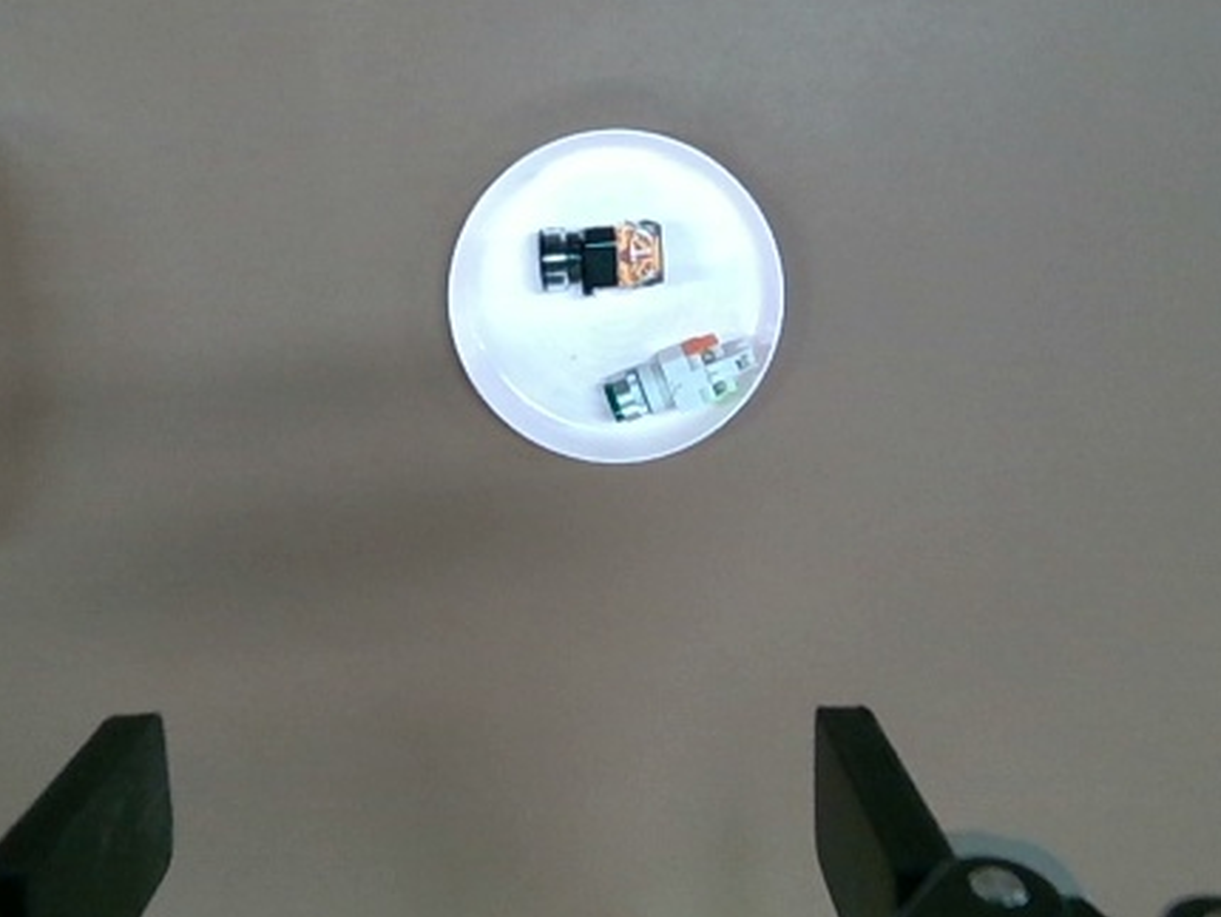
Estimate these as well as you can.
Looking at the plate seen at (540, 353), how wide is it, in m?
Somewhere near 0.186m.
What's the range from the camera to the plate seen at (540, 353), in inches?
Approximately 24.8in.
